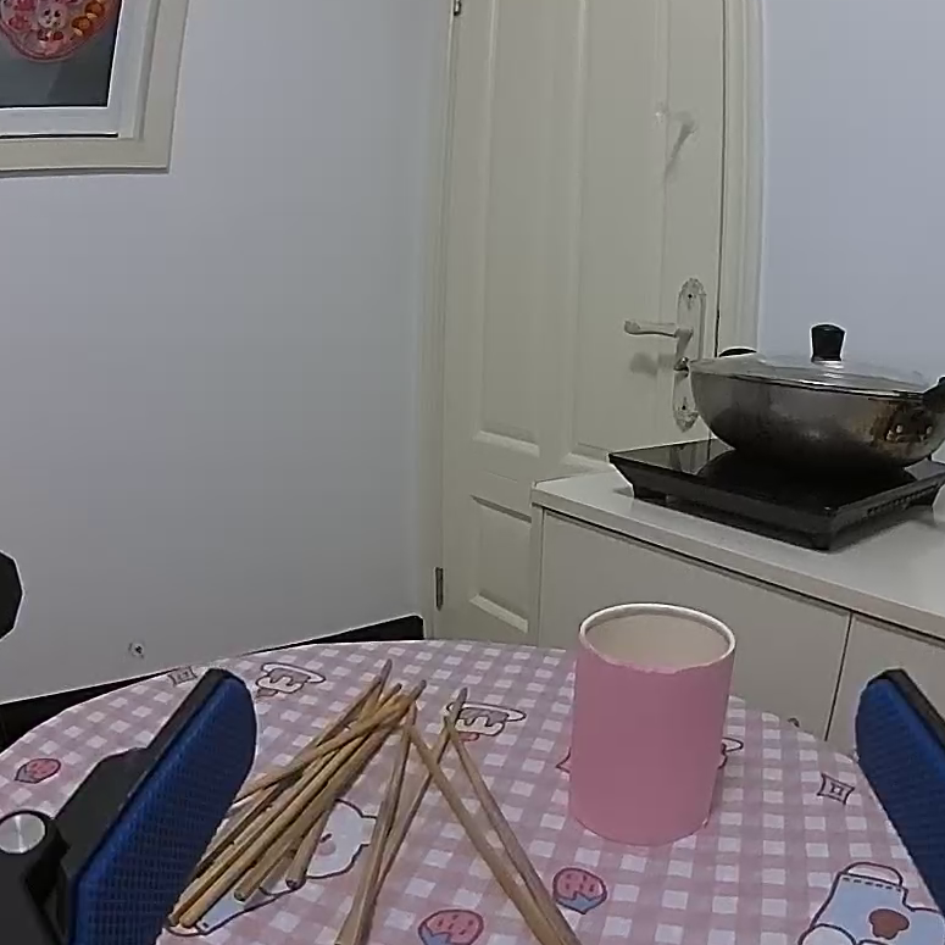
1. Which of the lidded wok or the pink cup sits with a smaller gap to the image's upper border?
the lidded wok
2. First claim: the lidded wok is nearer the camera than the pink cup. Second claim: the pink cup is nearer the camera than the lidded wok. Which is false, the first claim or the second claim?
the first claim
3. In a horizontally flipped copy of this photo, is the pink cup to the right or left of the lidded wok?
right
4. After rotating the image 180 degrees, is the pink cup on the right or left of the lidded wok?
right
